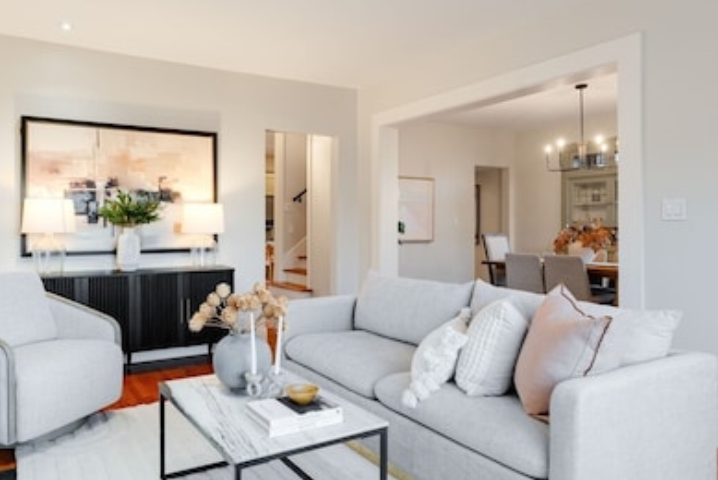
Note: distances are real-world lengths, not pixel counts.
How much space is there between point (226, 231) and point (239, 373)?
2774 mm

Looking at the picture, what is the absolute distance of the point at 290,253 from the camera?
833 cm

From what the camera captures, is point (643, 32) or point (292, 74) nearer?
point (643, 32)

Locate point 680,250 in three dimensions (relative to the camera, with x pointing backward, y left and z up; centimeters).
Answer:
(-315, -167, -4)

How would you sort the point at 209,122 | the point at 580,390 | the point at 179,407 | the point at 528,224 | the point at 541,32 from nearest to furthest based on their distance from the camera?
1. the point at 580,390
2. the point at 179,407
3. the point at 541,32
4. the point at 209,122
5. the point at 528,224

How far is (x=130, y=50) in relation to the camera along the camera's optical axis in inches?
168

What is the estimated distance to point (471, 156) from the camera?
824 cm

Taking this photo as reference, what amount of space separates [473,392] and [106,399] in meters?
1.94

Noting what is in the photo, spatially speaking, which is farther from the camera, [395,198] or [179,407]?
[395,198]

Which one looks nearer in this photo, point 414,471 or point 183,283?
point 414,471

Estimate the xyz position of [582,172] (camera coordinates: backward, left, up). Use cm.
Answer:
(-785, -295, 92)

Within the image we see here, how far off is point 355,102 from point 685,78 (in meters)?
3.17

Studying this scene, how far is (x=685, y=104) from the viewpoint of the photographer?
3109mm

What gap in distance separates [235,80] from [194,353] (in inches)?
95.2

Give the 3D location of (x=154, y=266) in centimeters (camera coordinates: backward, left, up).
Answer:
(-451, 169, -22)

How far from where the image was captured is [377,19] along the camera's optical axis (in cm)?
379

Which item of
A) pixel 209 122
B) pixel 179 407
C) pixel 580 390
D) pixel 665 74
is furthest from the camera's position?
pixel 209 122

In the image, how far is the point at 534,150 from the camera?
329 inches

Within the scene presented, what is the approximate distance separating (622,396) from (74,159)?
3.93 metres

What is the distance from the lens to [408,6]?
141 inches

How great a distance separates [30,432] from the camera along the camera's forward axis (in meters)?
2.55

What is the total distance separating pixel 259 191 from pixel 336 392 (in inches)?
105

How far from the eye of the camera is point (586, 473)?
1.80 meters
